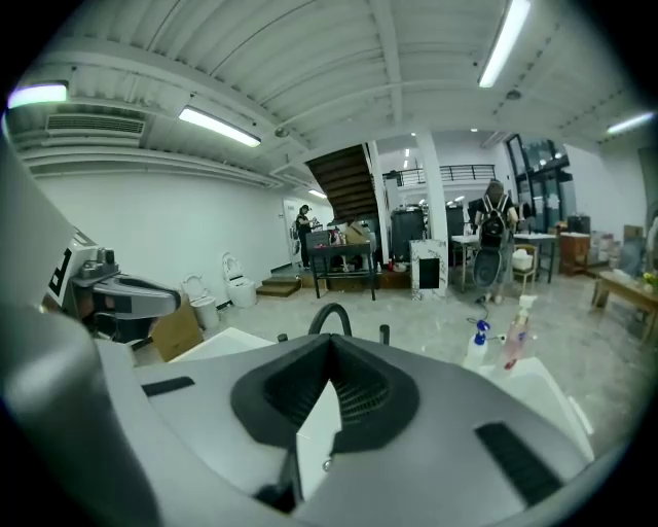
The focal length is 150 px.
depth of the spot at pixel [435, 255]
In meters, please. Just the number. 1.772
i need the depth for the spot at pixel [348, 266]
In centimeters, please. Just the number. 265.7
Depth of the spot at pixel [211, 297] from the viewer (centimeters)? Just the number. 200.1
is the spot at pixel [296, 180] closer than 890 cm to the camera yes
